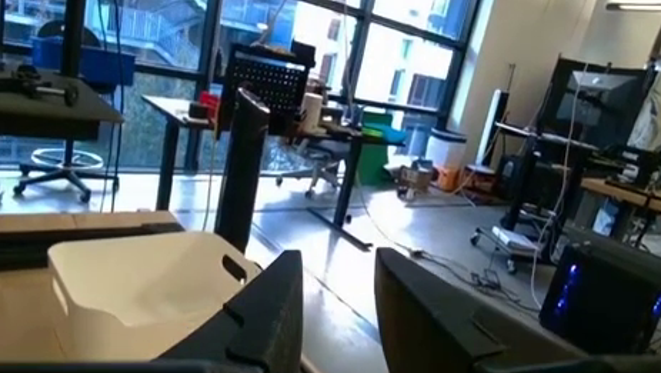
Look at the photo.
The distance from the camera to the spot at (536,365) is 0.05 metres.
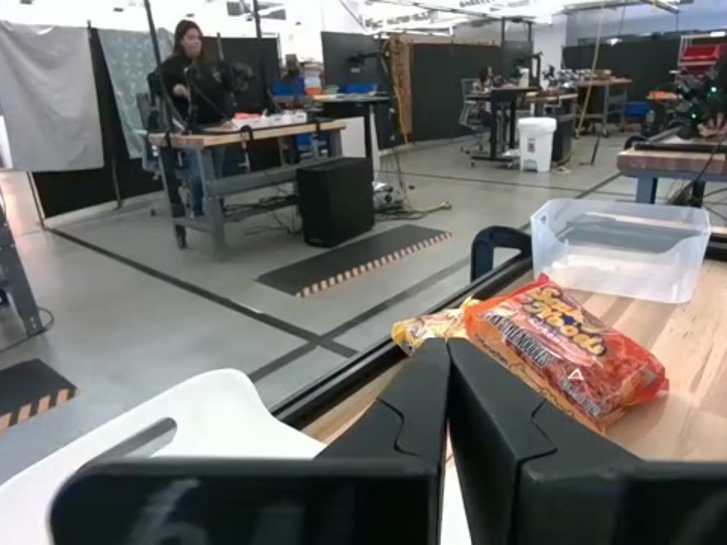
The distance from the camera to the spot at (96,423) is 1.91 metres.
